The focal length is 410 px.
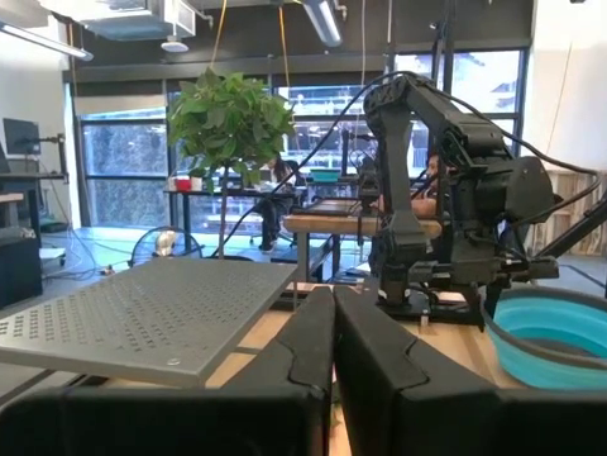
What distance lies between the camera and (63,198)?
4.74 metres

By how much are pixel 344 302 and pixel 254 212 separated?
13.448ft

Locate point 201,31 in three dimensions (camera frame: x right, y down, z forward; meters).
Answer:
(-1.169, -2.257, 4.691)

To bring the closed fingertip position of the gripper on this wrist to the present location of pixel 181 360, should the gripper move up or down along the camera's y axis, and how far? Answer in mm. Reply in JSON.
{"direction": "down", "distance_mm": 75}

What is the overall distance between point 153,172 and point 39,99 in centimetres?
153.5

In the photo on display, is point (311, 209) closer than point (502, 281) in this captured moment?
No

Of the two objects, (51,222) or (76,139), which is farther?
(76,139)

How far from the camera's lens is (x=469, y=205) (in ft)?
1.71

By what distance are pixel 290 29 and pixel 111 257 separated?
3053 millimetres

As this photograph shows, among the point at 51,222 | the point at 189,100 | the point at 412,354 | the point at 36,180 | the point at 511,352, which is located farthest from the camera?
the point at 51,222

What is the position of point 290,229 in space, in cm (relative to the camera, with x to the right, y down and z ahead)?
(-6.8, 1.0, 208.1)

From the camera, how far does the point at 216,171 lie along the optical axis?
694 millimetres

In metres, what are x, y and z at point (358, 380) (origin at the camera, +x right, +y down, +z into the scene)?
(0.010, 0.029, 0.078)

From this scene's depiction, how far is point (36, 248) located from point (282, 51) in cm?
307.9

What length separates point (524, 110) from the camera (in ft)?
13.81

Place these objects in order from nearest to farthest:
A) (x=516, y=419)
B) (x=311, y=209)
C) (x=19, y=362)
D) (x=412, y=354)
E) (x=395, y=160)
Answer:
(x=516, y=419), (x=412, y=354), (x=19, y=362), (x=395, y=160), (x=311, y=209)

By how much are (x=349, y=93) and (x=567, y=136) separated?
2.22 meters

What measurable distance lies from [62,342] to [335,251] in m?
2.76

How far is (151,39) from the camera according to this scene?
484.3 centimetres

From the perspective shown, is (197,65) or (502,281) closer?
(502,281)

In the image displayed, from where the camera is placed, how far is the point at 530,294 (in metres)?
0.58

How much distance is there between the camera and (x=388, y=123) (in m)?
0.72

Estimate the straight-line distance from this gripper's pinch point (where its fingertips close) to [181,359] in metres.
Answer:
0.22

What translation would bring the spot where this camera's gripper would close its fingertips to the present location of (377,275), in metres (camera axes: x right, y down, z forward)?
(0.126, 0.066, 0.639)

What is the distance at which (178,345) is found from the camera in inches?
12.60

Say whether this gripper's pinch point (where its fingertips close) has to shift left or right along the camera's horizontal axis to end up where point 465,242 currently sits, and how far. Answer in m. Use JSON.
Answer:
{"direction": "right", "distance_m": 0.197}

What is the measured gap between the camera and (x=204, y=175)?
0.68m
